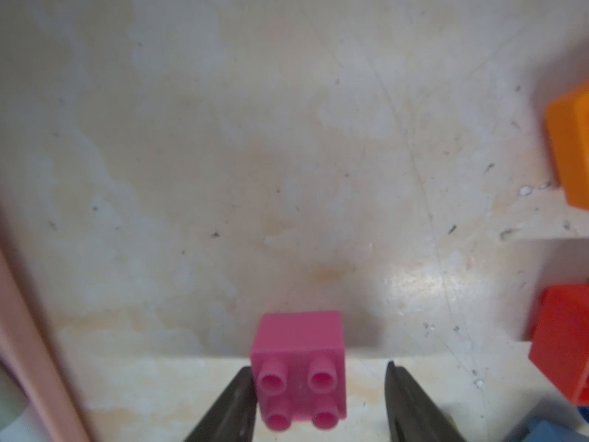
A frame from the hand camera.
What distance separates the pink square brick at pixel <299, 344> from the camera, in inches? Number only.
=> 3.1
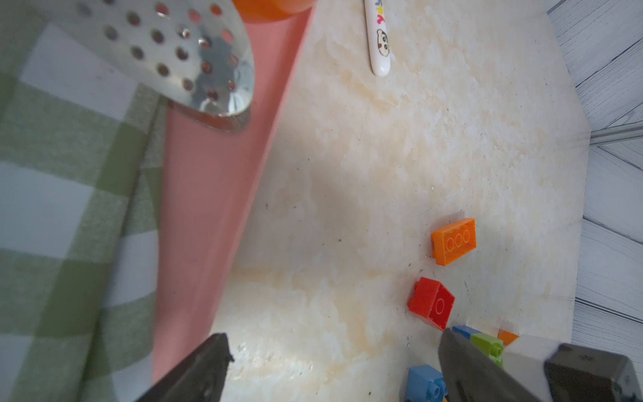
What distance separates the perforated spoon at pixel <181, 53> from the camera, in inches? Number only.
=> 2.5
